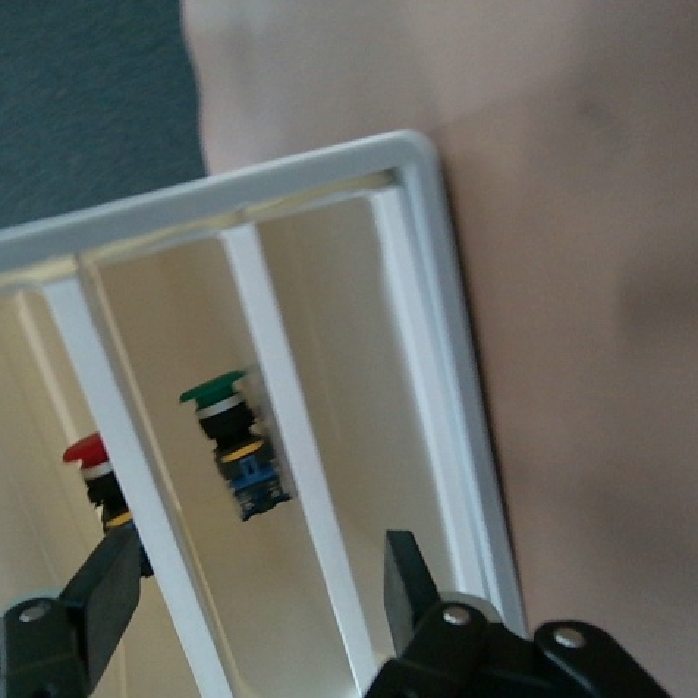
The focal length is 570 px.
A curtain drawn across the picture starting from the left side would cover which first, the red button near column 88, row 452 or the green button near column 217, row 392?
The red button.
Suppose a half-photo thumbnail must exclude the green button near column 217, row 392. Which half, left or right, should it show?
Right.
Which way should a virtual pan shift the view, right or left, so that the red button near column 88, row 452 drifts toward the centre?
Left.
